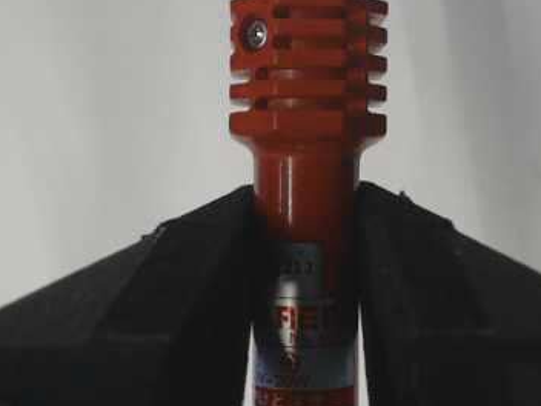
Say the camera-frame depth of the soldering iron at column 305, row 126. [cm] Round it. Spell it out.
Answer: fourteen centimetres
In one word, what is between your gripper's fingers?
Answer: Tool
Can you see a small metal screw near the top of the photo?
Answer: Yes, there is one.
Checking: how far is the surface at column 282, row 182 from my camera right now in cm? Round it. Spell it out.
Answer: fifteen centimetres
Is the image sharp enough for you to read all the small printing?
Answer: No, it's somewhat blurry.
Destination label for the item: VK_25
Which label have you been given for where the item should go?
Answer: VK_25
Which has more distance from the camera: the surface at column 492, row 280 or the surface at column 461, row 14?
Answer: the surface at column 461, row 14
